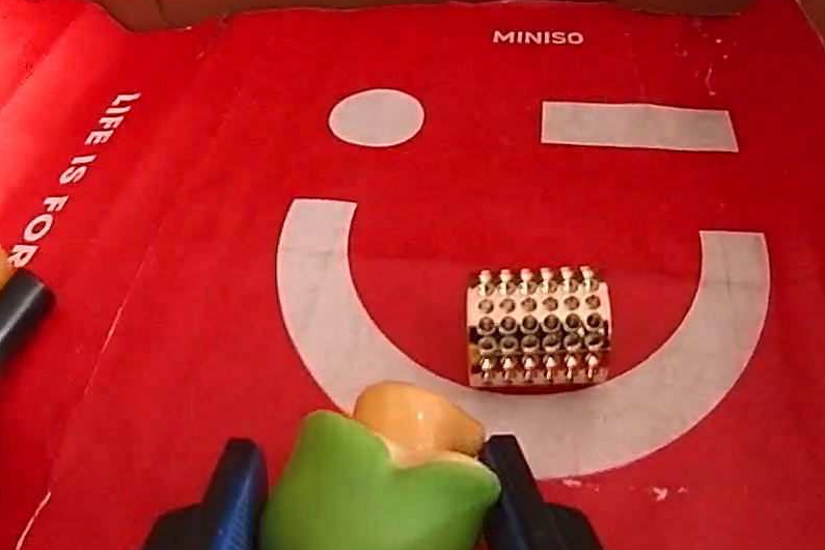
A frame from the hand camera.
Grasp planning: width of the studded gold roller?
=> 30mm
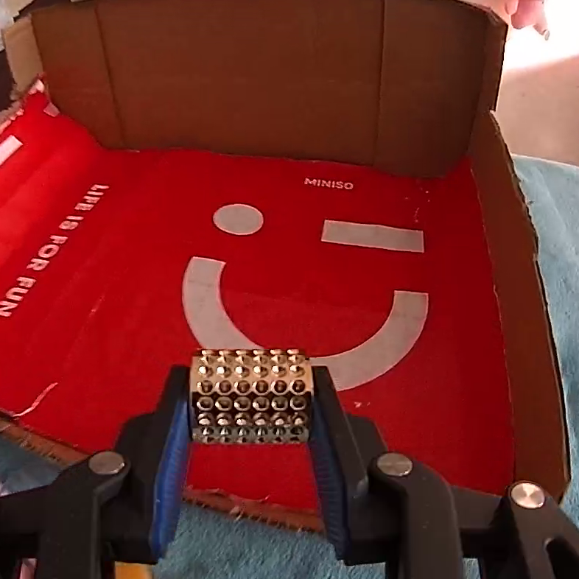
Grasp planning: width of the studded gold cylinder?
=> 29mm
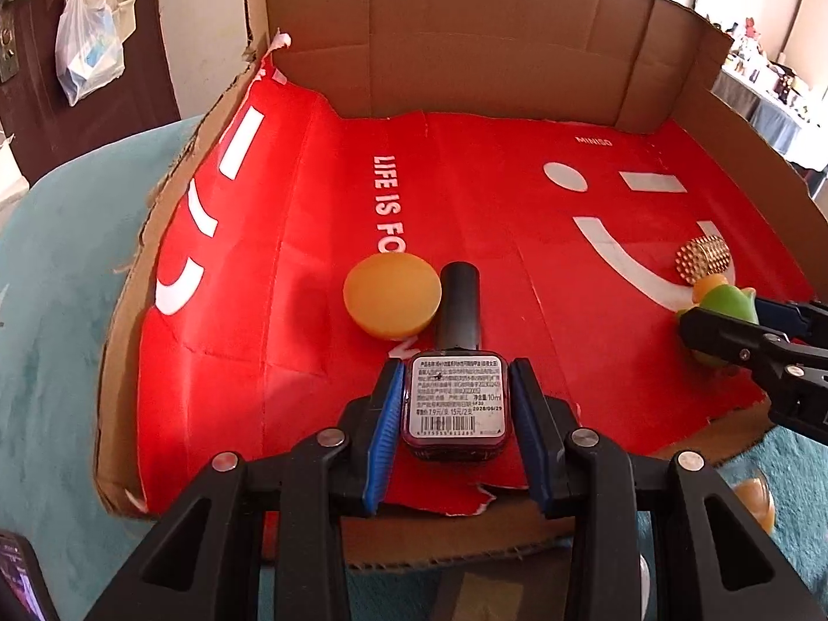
Grasp planning: width of the smooth orange disc located at (392, 293)?
=> 38mm
